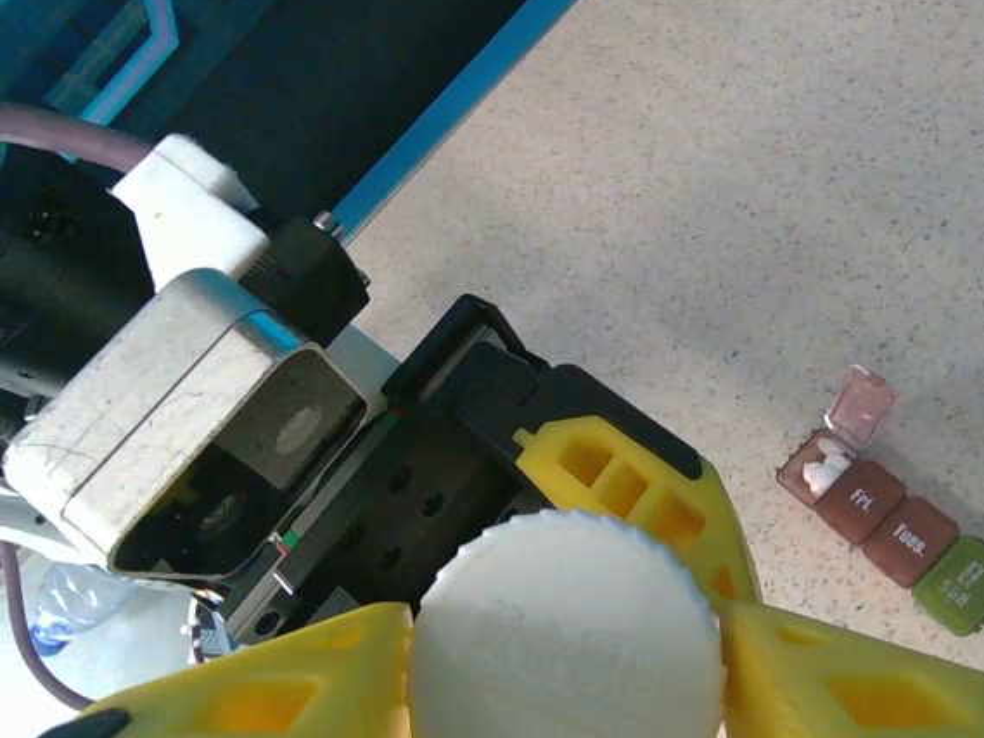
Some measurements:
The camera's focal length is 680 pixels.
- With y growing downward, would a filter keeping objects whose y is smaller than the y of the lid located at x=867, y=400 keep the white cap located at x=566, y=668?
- No
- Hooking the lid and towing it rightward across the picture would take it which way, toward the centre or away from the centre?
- Away from the centre
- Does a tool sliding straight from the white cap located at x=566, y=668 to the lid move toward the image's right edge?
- Yes
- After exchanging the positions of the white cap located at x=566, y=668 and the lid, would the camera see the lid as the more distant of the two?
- No
